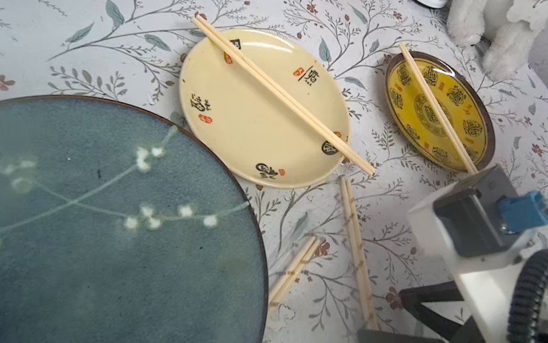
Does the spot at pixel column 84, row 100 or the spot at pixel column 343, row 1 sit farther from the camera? the spot at pixel column 343, row 1
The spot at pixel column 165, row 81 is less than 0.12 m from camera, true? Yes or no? no
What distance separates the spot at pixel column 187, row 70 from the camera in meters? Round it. 0.29 m
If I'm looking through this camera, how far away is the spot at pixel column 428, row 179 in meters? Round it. 0.35 m
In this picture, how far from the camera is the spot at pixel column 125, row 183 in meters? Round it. 0.24 m
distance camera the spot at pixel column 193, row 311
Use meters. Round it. 0.22 m
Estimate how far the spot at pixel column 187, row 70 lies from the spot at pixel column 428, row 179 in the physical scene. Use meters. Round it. 0.24 m
